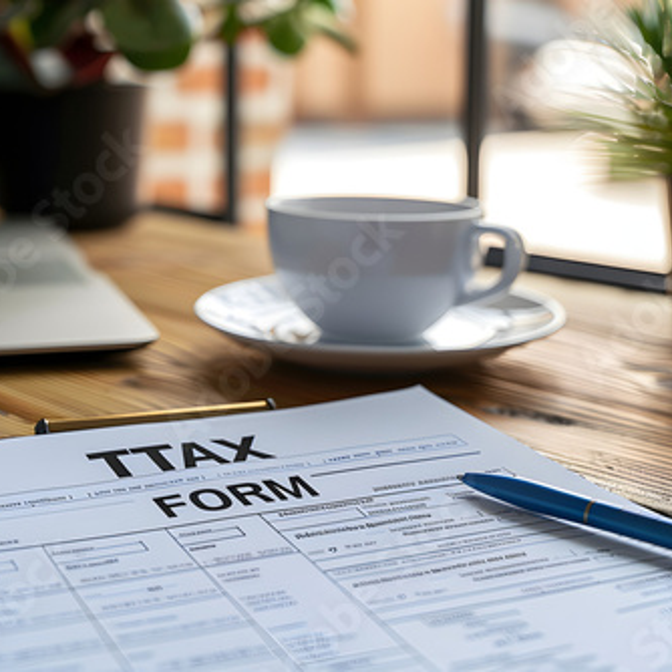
[request] Measure the width of the cup handle @ (508, 264) from the image. Measure in millimeters. No need to be exact. Just the number.
[reply] 24
[request] Tell me how far into the scene the cup handle @ (508, 264) sits, measured from the camera. Measure in millimeters. No need to be exact. Just the number.
[reply] 788
[request] What is the longest dimension of the white coffee cup @ (385, 262) (millimeters)? No need to be exact. Just the number.
[reply] 104
[request] how long is the white saucer @ (435, 345)
Measure in millimeters. No need to be exact. Just the number.
[reply] 156
[request] Seen from the camera, which is farther off, the black plant pot @ (67, 153) or the white saucer @ (435, 345)?
[reply] black plant pot
